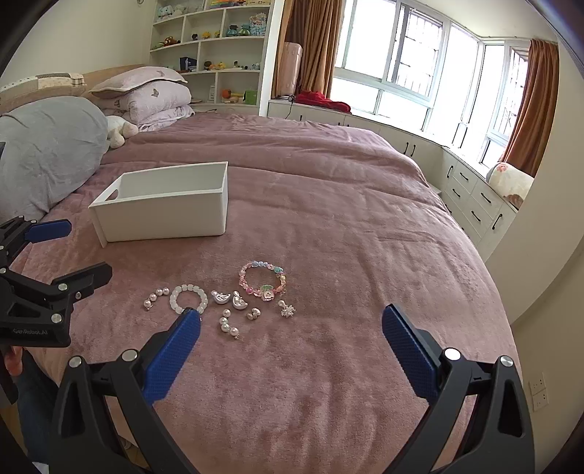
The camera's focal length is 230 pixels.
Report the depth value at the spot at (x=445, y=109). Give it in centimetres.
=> That's 195.0 centimetres.
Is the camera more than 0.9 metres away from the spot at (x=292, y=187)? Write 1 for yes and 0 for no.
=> 0
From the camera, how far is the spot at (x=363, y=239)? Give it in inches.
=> 18.4 inches or so.
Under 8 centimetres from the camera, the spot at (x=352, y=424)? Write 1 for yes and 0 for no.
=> 0
